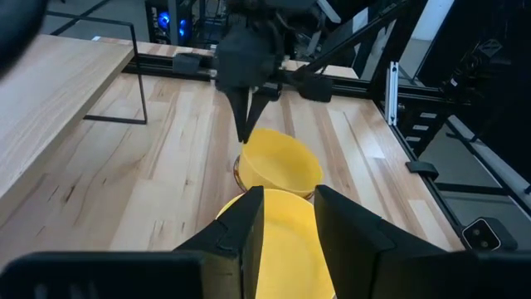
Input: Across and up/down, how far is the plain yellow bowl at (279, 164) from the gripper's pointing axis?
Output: Right 0.006 m / down 0.096 m.
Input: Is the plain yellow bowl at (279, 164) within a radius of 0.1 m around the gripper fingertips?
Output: No.
